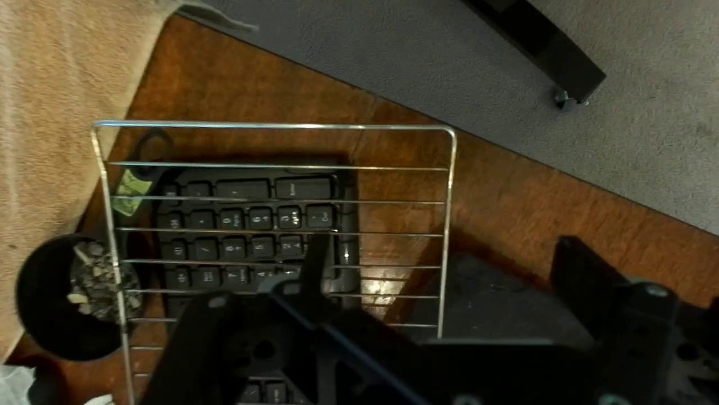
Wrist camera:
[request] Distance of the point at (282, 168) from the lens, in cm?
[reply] 27.0
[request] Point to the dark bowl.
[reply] (48, 314)
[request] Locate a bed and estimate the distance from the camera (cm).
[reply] Not in this picture.
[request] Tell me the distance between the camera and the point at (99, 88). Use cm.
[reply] 27.8
